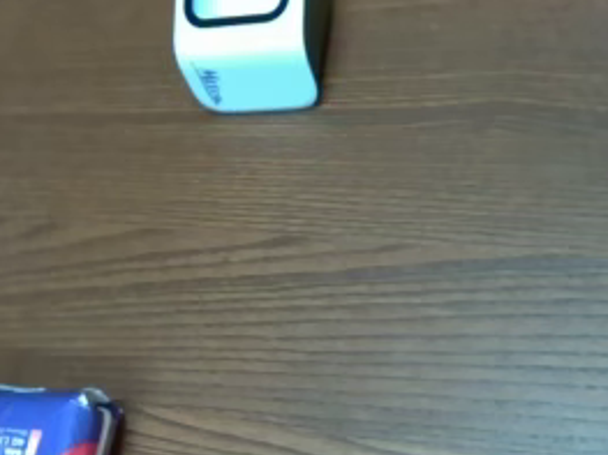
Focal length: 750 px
(1) Is distance camera to point (253, 303) smaller than 0.2 m? Answer yes or no.
Solution: no
(2) Is distance camera to point (181, 144) smaller than 0.27 m? Answer yes or no.
Solution: no
(3) Is distance camera to point (560, 24) smaller than 1.1 m? Answer yes or no.
Solution: yes
(4) Is distance camera to point (19, 183) smaller than 0.34 m? Answer yes or no.
Solution: no
